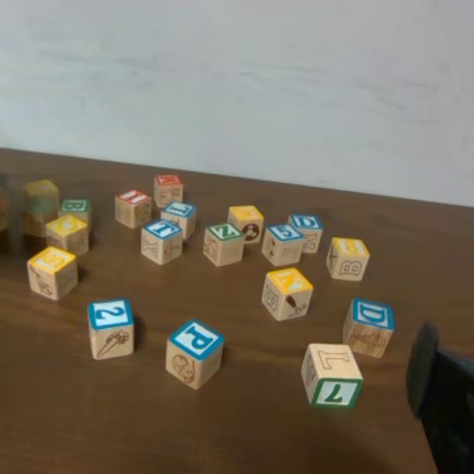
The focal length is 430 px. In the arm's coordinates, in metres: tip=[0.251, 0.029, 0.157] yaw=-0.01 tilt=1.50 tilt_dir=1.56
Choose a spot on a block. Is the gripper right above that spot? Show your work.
Block: pixel (196, 342)
Going straight down, the gripper lands: below the image
Error right in the image ≈ 0.009 m
Error up in the image ≈ 0.154 m
Image right, in the arm's axes = (cos(yaw), sin(yaw)) = (cos(-0.01), sin(-0.01)) = (1.000, -0.010)
Image up, in the arm's axes = (-sin(yaw), cos(yaw)) = (0.010, 1.000)
Move = error right × image right + error up × image up = 0.009 × (1.000, -0.010) + 0.154 × (0.010, 1.000) = (0.011, 0.154) m
New position = tip + move = (0.251, 0.029) + (0.011, 0.154) = (0.262, 0.183) m
Length of the move = √(0.011² + 0.154²) = 0.154 m
Lined up (within 0.02 m)? 0.154 ≥ 0.02, so no
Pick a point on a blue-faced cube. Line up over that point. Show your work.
Blue-faced cube: pixel (369, 321)
Going straight down, the gripper lands: below the image
Error right in the image ≈ 0.142 m
Error up in the image ≈ 0.187 m
Image right, in the arm's axes = (cos(yaw), sin(yaw)) = (cos(-0.01), sin(-0.01)) = (1.000, -0.010)
Image up, in the arm's axes = (-sin(yaw), cos(yaw)) = (0.010, 1.000)
Move = error right × image right + error up × image up = 0.142 × (1.000, -0.010) + 0.187 × (0.010, 1.000) = (0.144, 0.186) m
New position = tip + move = (0.251, 0.029) + (0.144, 0.186) = (0.395, 0.215) m
Length of the move = √(0.144² + 0.186²) = 0.235 m
Lined up to begin with (within 0.02 m)? 0.235 ≥ 0.02, so no
